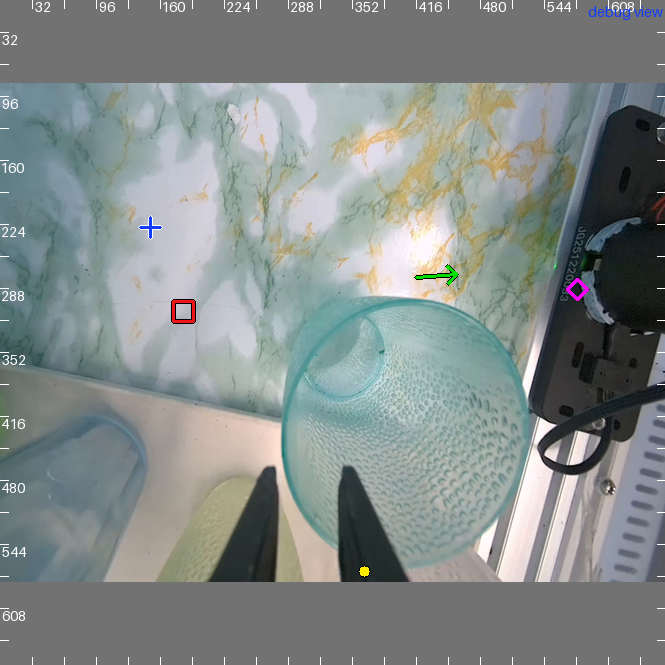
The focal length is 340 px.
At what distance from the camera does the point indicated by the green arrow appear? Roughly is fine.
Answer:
0.23m
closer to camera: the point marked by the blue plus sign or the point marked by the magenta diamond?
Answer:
the point marked by the blue plus sign
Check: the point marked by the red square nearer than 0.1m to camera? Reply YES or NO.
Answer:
NO
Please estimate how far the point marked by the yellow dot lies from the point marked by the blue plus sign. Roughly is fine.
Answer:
0.19m
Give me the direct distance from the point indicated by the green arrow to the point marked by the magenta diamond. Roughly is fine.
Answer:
0.08m
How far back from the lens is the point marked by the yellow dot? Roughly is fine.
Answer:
0.07m
